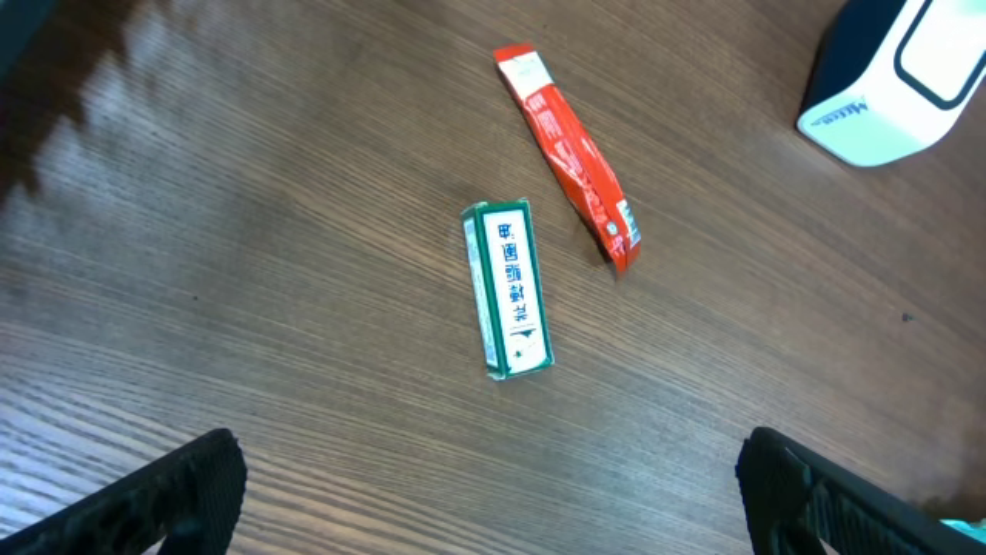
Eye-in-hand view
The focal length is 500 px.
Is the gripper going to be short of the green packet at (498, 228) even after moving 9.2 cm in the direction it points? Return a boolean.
true
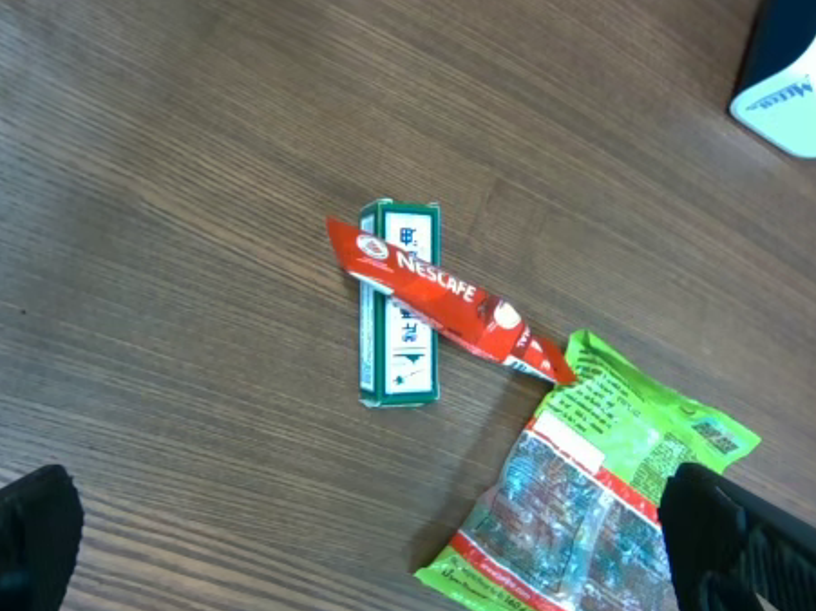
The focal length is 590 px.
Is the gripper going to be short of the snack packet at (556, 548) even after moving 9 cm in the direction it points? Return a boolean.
true
